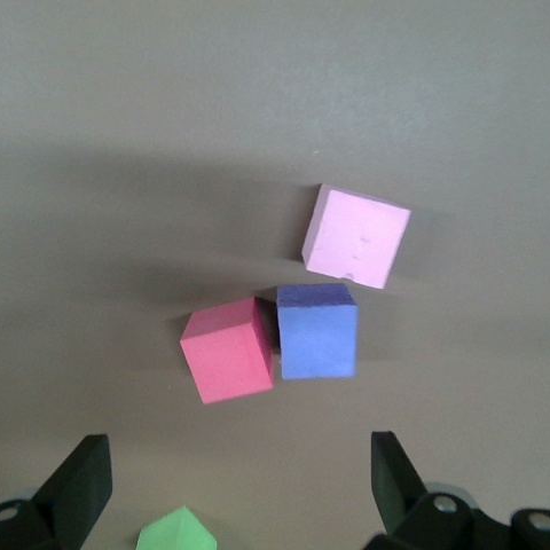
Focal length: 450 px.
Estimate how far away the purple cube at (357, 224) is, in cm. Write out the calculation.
Physical size ~ 6.3 cm
Edge pixels: (342, 278), (367, 195)
Size in pixels = sqrt((367 - 342)**2 + (278 - 195)**2) = 87 px
Distance from the camera = focal length * physical size / size in pixels = 450 * 6.3 / 87 = 32.6 cm
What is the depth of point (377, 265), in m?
0.33
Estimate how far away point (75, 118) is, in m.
0.35
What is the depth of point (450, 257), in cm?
38.6
